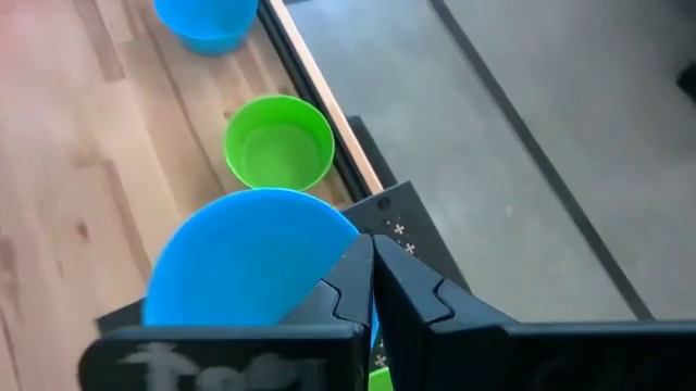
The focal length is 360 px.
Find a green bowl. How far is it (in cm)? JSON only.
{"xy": [278, 136], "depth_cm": 43.1}
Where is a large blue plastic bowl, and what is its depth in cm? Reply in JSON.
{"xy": [211, 23], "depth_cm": 46.7}
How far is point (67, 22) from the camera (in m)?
0.432
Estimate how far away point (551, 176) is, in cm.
155.5
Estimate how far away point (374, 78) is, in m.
1.542
